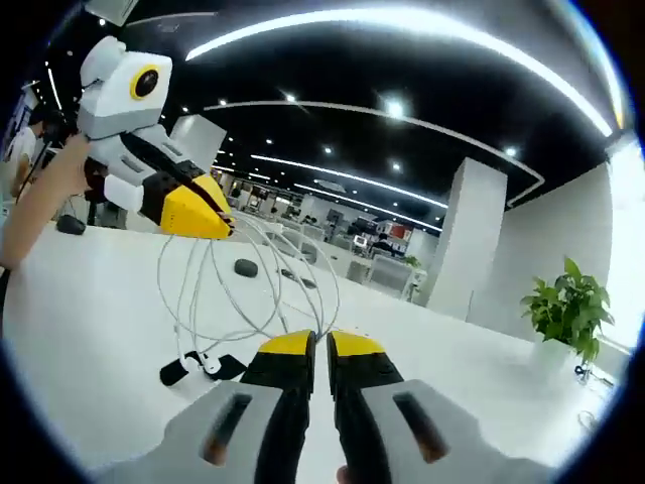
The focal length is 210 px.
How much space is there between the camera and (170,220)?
0.364 ft

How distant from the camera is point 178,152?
136mm

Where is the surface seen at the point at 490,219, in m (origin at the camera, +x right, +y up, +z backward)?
(2.126, 0.262, -2.044)

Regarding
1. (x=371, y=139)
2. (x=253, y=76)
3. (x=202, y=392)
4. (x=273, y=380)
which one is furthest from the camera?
(x=371, y=139)

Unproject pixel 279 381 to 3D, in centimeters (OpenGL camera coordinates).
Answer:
(-1.6, -5.3, -6.6)

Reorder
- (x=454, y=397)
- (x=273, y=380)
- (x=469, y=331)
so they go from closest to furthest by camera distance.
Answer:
1. (x=273, y=380)
2. (x=454, y=397)
3. (x=469, y=331)

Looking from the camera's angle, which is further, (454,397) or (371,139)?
(371,139)

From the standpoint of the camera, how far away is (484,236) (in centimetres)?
206.8

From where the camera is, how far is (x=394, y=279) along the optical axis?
2.075 m

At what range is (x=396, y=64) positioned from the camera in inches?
62.98

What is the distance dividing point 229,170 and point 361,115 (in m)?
3.708

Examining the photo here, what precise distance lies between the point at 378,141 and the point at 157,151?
3792mm

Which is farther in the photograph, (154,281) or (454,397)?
(154,281)

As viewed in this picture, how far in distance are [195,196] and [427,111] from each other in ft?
9.645

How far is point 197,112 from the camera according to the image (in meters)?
3.507

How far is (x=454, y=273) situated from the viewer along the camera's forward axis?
2.199 meters

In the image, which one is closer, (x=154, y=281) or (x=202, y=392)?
(x=202, y=392)

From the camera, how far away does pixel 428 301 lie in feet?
7.528

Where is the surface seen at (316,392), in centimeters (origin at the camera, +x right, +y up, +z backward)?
(-0.5, -19.5, -22.1)

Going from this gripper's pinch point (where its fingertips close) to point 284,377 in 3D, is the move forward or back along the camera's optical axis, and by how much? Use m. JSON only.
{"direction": "back", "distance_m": 0.059}

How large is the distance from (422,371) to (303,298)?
1.192ft

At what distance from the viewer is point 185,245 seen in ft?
2.017

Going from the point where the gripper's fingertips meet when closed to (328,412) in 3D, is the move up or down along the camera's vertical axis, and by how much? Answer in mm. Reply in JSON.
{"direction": "down", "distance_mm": 146}

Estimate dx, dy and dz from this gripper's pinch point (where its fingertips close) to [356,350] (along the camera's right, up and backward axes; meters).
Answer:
(0.005, 0.004, 0.039)

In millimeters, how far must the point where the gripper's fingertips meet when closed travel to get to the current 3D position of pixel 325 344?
271

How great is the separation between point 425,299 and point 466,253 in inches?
30.67

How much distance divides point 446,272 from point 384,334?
222.1 centimetres
